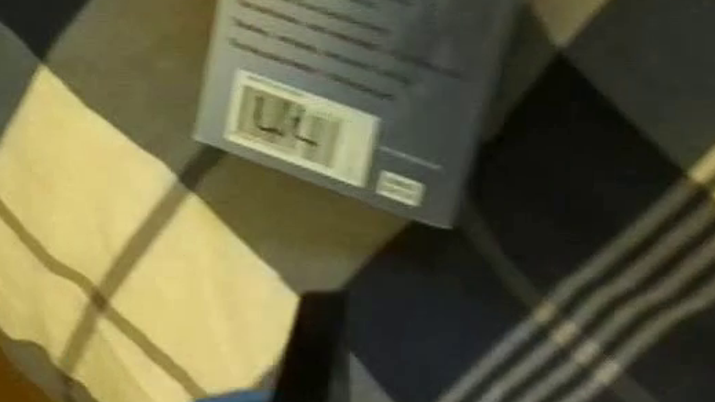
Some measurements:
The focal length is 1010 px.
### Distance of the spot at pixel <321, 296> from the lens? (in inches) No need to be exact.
6 in

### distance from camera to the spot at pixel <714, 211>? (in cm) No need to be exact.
34 cm

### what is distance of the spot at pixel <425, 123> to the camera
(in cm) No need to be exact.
37 cm

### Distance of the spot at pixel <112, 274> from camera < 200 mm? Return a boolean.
false

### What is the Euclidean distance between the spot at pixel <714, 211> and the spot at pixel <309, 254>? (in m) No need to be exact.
0.16 m

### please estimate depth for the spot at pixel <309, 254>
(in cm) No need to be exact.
42 cm

